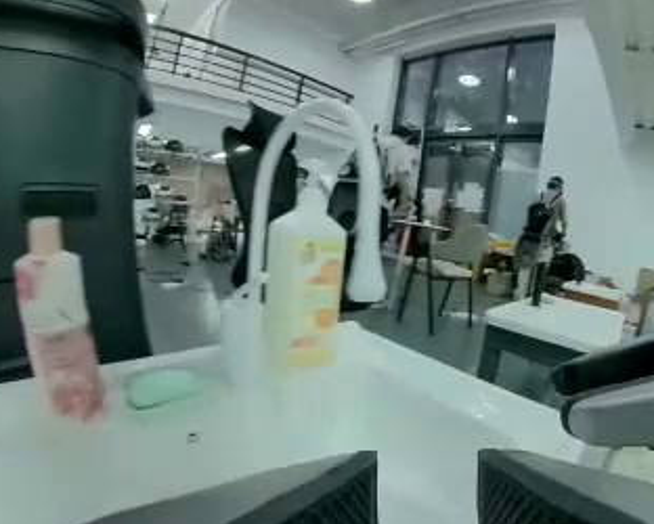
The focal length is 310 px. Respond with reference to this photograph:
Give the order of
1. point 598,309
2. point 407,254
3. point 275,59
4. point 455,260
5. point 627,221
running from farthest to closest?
point 275,59, point 627,221, point 407,254, point 455,260, point 598,309

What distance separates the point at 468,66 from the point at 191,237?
5627 mm

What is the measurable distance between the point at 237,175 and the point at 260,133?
0.269 m

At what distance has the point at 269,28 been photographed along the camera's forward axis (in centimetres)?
547.6

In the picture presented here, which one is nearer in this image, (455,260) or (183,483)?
(183,483)

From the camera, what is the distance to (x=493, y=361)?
86.2 centimetres

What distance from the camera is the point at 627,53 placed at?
170.5 centimetres

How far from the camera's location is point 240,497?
0.237ft

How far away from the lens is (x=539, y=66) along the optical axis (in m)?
4.103

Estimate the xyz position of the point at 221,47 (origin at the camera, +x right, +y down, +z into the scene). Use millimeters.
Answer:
(-1923, -3533, 5035)

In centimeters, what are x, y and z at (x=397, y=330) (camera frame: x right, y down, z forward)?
(45.6, 45.6, 205.6)

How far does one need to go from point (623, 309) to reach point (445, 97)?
495.2cm

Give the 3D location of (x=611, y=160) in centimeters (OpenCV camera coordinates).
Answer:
(368.3, -155.1, 311.7)

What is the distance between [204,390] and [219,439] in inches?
2.43

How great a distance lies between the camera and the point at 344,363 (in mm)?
495

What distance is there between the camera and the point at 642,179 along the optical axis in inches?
110.05

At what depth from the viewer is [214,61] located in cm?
520.0

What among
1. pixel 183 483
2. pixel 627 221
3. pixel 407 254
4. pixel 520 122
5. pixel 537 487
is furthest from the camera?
pixel 520 122

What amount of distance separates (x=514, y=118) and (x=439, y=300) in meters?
3.925

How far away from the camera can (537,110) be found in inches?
164.81

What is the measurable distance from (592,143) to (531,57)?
6.739 ft

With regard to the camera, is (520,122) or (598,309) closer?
(598,309)

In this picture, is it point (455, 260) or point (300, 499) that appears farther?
point (455, 260)
